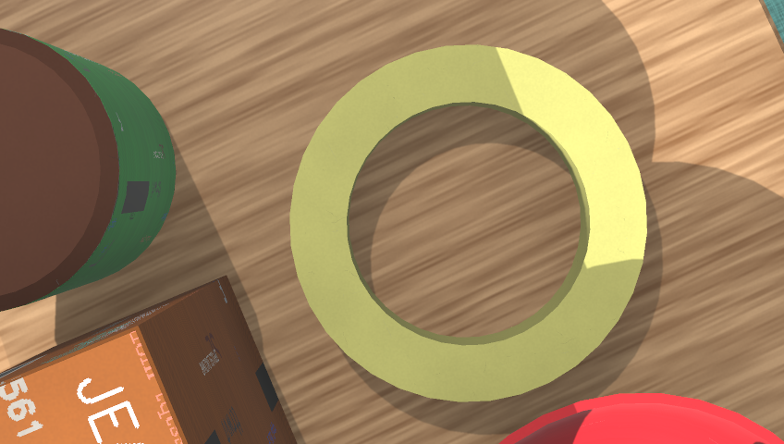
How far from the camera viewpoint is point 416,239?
49.7 centimetres

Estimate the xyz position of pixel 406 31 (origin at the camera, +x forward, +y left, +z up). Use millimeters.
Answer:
(495, -5, 62)

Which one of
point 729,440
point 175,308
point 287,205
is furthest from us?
point 287,205

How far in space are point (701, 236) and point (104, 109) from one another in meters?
0.208

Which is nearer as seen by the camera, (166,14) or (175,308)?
(175,308)

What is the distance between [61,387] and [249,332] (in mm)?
170

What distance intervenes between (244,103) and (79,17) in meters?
0.061

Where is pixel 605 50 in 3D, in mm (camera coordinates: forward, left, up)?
(495, -70, 56)

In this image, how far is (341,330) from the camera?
1.554 ft

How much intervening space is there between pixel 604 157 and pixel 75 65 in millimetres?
169

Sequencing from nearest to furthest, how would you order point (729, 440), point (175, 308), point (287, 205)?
1. point (175, 308)
2. point (729, 440)
3. point (287, 205)

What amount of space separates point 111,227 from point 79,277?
0.019 m

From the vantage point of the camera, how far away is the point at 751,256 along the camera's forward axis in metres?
0.497

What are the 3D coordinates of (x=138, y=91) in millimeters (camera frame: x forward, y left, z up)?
(480, 80, 41)

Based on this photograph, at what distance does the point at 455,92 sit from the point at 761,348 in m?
0.133

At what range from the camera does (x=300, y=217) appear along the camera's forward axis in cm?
47.3

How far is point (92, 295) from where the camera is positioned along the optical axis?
1.633 ft

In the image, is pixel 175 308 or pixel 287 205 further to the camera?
pixel 287 205

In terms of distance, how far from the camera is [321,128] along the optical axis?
0.472 metres

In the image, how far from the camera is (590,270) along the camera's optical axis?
47.3 cm

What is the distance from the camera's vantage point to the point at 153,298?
1.633 feet

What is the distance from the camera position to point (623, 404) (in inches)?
17.90
